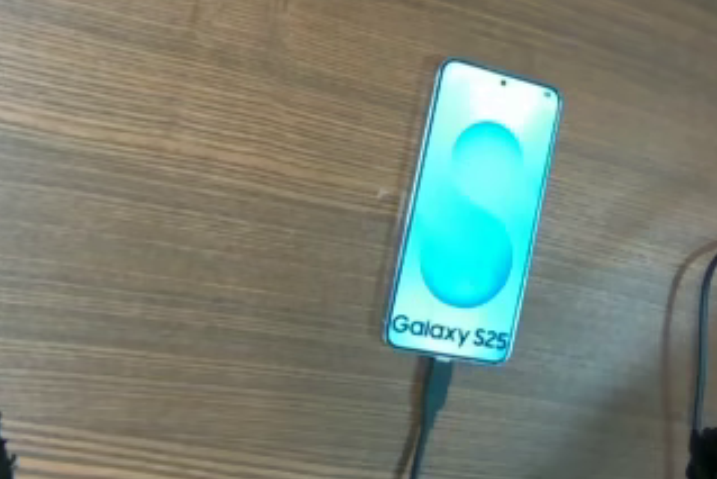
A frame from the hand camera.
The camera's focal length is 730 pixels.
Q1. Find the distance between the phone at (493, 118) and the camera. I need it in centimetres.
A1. The depth is 37 cm.

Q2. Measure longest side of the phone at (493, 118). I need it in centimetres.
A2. My estimate is 15 cm.

